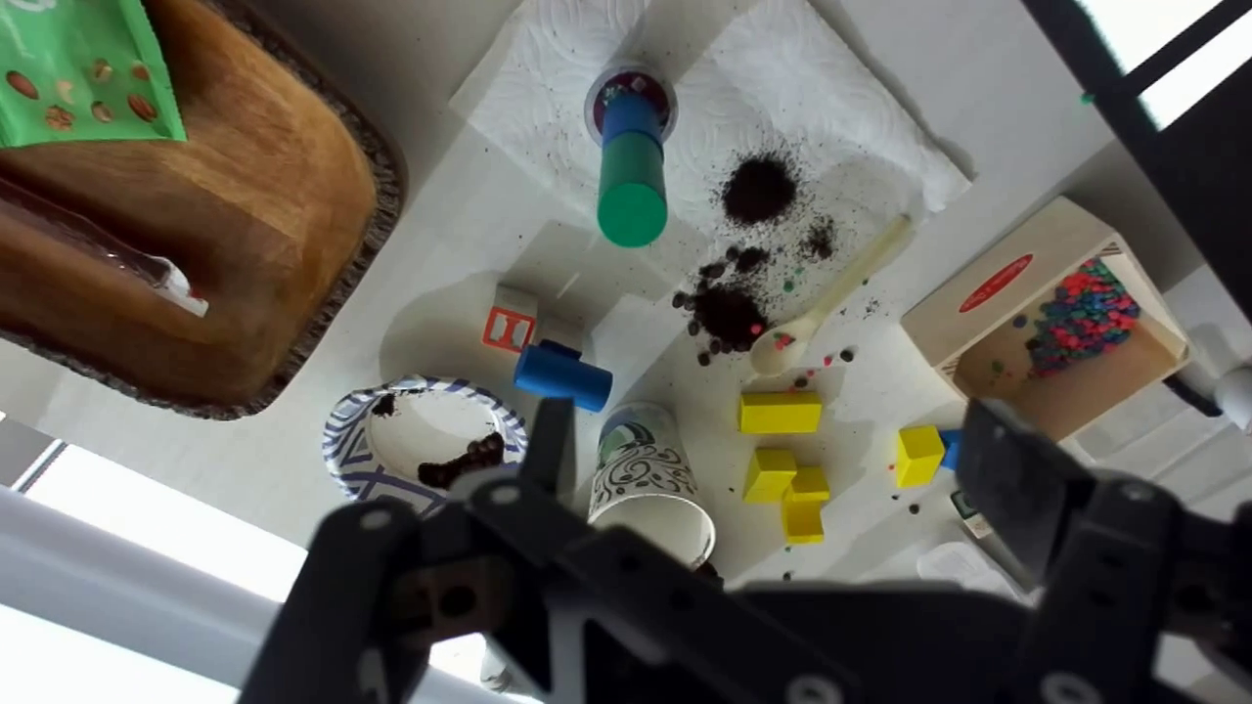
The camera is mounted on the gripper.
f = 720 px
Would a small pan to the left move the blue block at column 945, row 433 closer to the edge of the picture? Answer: Yes.
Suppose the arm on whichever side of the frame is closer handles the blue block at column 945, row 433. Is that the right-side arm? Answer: Yes.
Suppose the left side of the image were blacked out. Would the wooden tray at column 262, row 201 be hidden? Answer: Yes.
